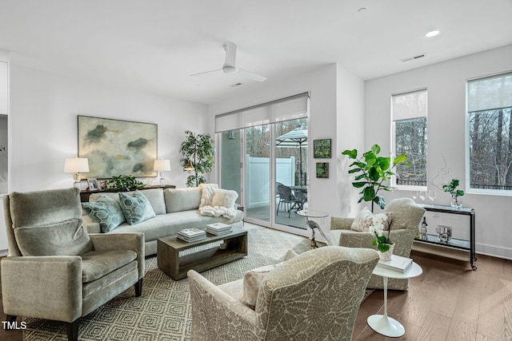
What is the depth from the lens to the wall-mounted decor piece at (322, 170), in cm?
414.5
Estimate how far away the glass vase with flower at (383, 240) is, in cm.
184.0
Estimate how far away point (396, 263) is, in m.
1.884
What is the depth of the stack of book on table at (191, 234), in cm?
297.1
